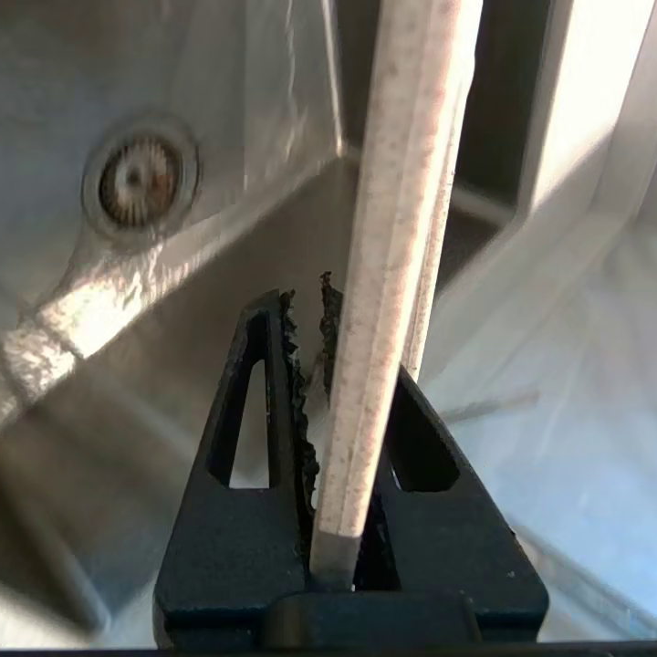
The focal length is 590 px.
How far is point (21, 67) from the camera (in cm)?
37.7
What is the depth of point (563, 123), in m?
0.492
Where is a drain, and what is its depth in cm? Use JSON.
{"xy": [142, 165], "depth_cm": 48.2}
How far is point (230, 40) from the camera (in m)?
0.480
